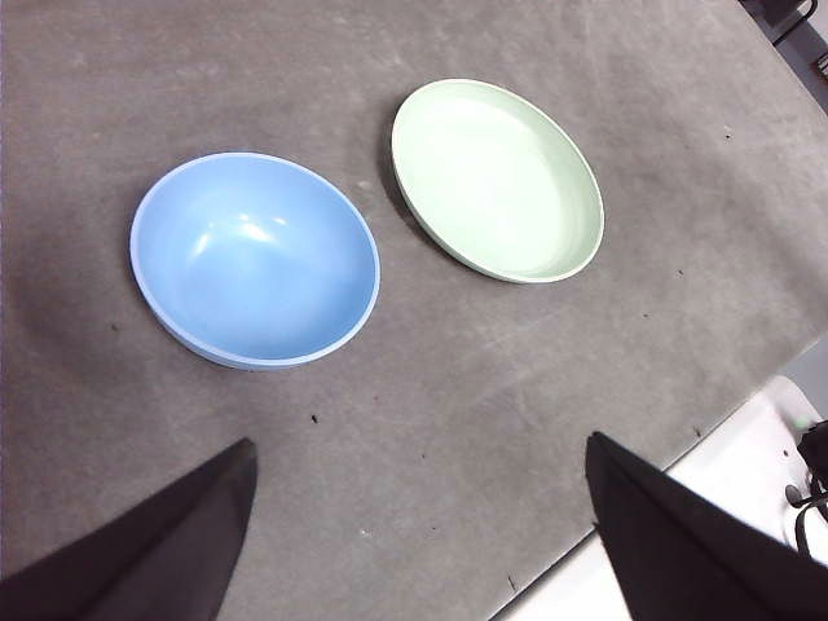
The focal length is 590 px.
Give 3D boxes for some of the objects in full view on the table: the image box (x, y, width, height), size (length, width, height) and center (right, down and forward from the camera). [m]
1. blue bowl: [131, 153, 249, 217], [0.133, 0.131, 0.057], [-0.094, -0.023, 0.356] m
2. light green plate: [392, 79, 211, 204], [0.190, 0.190, 0.021], [0.070, -0.113, 0.503] m

